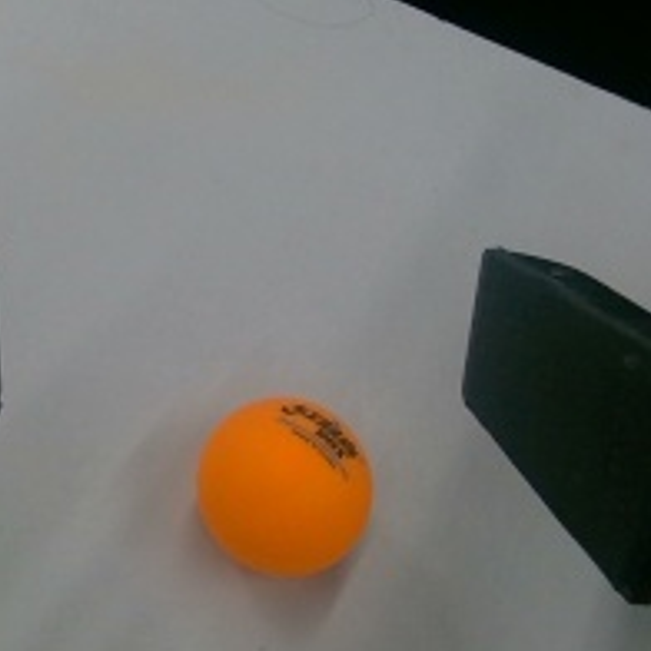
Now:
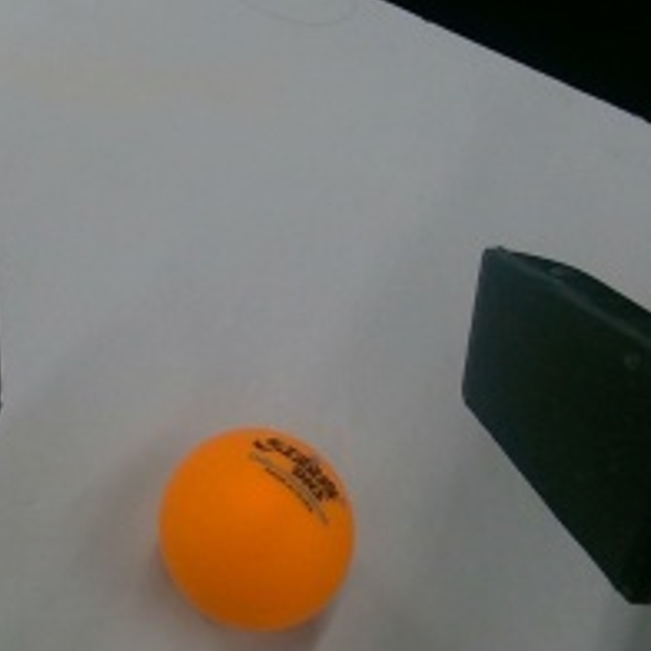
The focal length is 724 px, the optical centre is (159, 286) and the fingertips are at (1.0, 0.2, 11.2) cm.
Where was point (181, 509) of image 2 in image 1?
[216, 470]
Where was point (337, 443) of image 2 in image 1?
[356, 411]
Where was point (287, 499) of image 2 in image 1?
[312, 458]
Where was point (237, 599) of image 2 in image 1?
[268, 546]
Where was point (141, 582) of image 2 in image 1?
[178, 538]
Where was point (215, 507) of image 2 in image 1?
[247, 464]
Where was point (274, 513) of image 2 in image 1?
[300, 470]
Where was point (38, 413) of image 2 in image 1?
[55, 397]
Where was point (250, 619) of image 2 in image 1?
[281, 566]
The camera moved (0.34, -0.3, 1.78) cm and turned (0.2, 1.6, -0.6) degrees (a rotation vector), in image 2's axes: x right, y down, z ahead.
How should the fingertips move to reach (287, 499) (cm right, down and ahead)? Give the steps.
Same point in image 1: (312, 458)
Lens distortion: small
Without the rotation = (312, 458) rotated by (-0.2, -1.6, 0.6) degrees = (289, 461)
Parallax in y = 461 - 499 = -38 px
Pixels from centre = 461 - 286 = 175 px
Depth = (focal length * move down - pixels from centre * move ahead) / parallax = (724 * (-0.3) - 175 * 1.78) / (-38) = (-217.2 - 311.5) / (-38) = -528.7 / (-38) = 13.9 cm
Right of the camera = (x - centre x) * depth / focal length = (287 - 159) * 13.9 / 724 = 2.5 cm
Down from the camera = (y - centre y) * depth / focal length = (499 - 286) * 13.9 / 724 = 4.1 cm
Offset = (right, down, depth) - fingertips = (2.5, 4.1, 13.9) - (1.0, 0.2, 11.2) = (1.5, 3.9, 2.7) cm
Between the fingers? no
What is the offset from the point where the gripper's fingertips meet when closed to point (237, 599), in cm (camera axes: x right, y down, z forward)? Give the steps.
Same point in image 1: (268, 546)
Lens distortion: small
Without the rotation = (268, 546) rotated by (-0.2, -1.6, 0.6) degrees = (245, 549)
Parallax in y = 549 - 599 = -50 px
Pixels from centre = 549 - 286 = 263 px
Depth = (focal length * move down - pixels from centre * move ahead) / parallax = (724 * (-0.3) - 263 * 1.78) / (-50) = (-217.2 - 468.14) / (-50) = -685.34 / (-50) = 13.7 cm
Right of the camera = (x - centre x) * depth / focal length = (237 - 159) * 13.7 / 724 = 1.5 cm
Down from the camera = (y - centre y) * depth / focal length = (599 - 286) * 13.7 / 724 = 5.9 cm
Offset = (right, down, depth) - fingertips = (1.5, 5.9, 13.7) - (1.0, 0.2, 11.2) = (0.5, 5.7, 2.5) cm
Between the fingers? no
